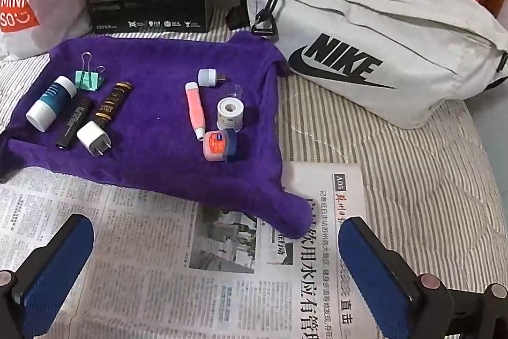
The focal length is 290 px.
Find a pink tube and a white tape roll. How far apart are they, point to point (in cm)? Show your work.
Pink tube: pixel (193, 92), depth ≈ 35.4 cm
White tape roll: pixel (229, 106), depth ≈ 32.1 cm
Gap across the image ≈ 4.9 cm
Depth gap = 35.4 - 32.1 = 3.3 cm
Distance = √(gap across the image² + depth gap²) = √(4.9² + 3.3²) = 5.9 cm
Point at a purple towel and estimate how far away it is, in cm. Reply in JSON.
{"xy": [157, 151], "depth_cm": 31.8}
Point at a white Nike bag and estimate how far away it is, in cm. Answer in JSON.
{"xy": [370, 26], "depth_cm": 28.2}
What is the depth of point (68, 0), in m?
0.40
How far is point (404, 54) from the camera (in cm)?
27.0
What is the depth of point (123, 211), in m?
0.28
